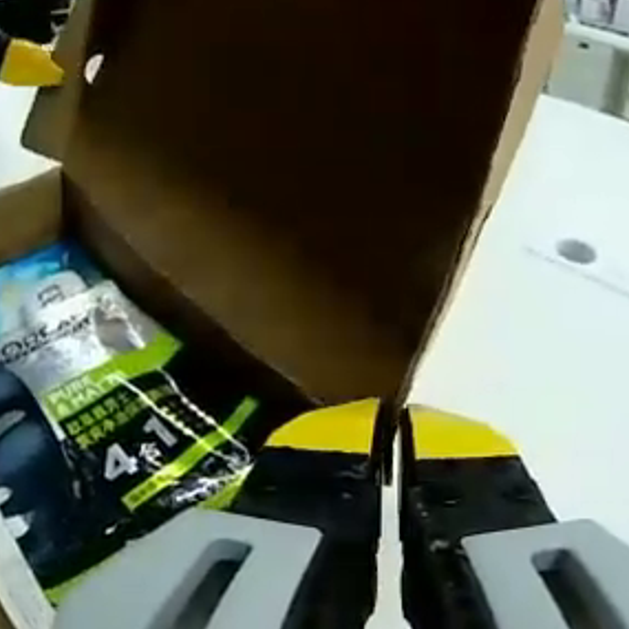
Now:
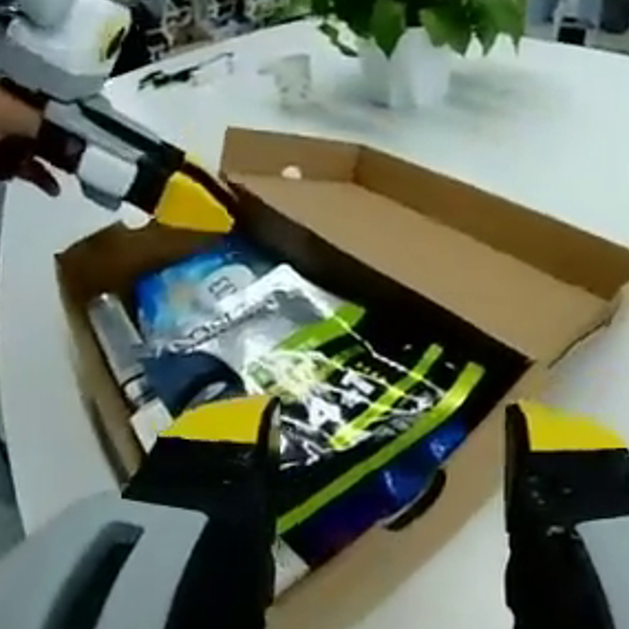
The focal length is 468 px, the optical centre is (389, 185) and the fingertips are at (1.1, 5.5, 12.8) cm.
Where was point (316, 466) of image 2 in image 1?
[112, 526]
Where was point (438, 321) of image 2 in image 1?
[247, 369]
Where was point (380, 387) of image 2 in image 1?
[186, 439]
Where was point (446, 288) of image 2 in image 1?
[258, 330]
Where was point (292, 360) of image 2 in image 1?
[95, 395]
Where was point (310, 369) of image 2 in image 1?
[111, 408]
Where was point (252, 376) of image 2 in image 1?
[52, 408]
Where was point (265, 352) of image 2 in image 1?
[70, 380]
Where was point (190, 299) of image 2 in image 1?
[18, 304]
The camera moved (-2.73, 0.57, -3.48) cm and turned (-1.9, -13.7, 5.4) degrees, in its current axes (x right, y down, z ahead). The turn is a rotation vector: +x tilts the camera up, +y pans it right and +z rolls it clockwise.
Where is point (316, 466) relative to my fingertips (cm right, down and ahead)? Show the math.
Same point in image 1: (112, 526)
Lens distortion: too large to triangulate
Depth by eye ≈ 16.3 cm
Right of the camera ≈ -3.0 cm
Down from the camera ≈ 11.4 cm
From the fingertips = (right, down, depth) − fingertips = (-3.0, 11.4, 16.3) − (1.1, 5.5, 12.8) = (-4.1, 5.9, 3.5) cm
Between the fingers? no
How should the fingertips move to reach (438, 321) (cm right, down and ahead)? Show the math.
Same point in image 1: (247, 369)
Lens distortion: too large to triangulate
Depth by eye ≈ 21.2 cm
Right of the camera ≈ 2.3 cm
Down from the camera ≈ 6.4 cm
From the fingertips = (right, down, depth) − fingertips = (2.3, 6.4, 21.2) − (1.1, 5.5, 12.8) = (1.2, 0.9, 8.4) cm
Between the fingers? no
